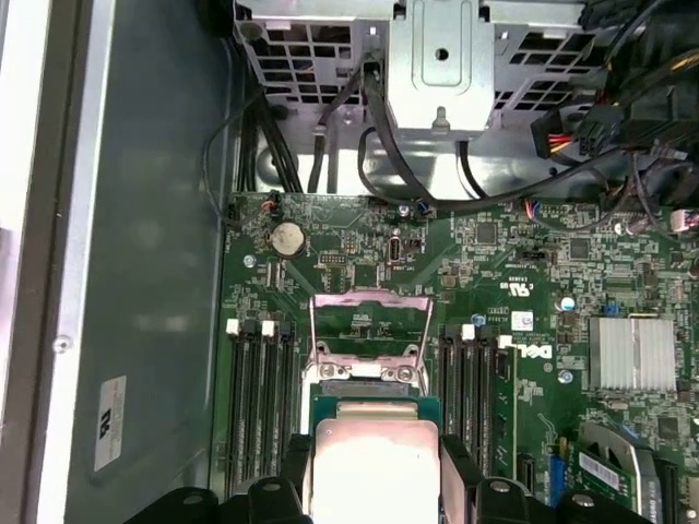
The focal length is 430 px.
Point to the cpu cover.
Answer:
(370,298)

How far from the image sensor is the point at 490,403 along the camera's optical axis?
0.25m

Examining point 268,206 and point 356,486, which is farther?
point 268,206

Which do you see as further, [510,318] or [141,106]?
[510,318]

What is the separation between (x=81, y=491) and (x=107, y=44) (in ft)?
0.45

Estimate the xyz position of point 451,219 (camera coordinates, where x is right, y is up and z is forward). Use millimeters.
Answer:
(64, 30, 270)

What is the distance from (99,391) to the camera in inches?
5.71

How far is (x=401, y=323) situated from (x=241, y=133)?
0.543 feet

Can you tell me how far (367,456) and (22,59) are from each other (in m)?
0.36

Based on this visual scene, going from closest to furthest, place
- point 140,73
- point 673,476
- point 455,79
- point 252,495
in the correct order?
point 252,495, point 140,73, point 455,79, point 673,476

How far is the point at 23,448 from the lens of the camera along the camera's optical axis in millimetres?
112

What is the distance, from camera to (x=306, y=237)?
0.885 ft

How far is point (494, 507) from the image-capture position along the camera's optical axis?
0.317ft

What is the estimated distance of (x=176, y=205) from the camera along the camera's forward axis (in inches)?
7.77

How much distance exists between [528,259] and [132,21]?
231 mm

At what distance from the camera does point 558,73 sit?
23.6cm

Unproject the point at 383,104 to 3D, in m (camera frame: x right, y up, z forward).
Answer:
(0.016, 0.076, 0.201)

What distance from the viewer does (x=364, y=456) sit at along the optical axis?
0.456ft
